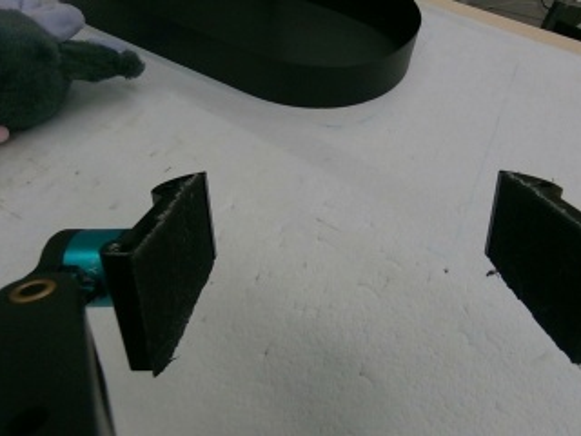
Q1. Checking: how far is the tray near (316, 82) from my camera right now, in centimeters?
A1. 23.4 cm.

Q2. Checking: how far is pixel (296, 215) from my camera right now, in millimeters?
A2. 196 mm.

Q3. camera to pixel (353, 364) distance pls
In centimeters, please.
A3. 15.3 cm.

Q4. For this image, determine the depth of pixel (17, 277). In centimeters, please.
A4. 17.2 cm.

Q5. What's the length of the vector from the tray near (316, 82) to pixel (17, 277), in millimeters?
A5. 178 mm.

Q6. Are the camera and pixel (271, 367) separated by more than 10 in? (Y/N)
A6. N.

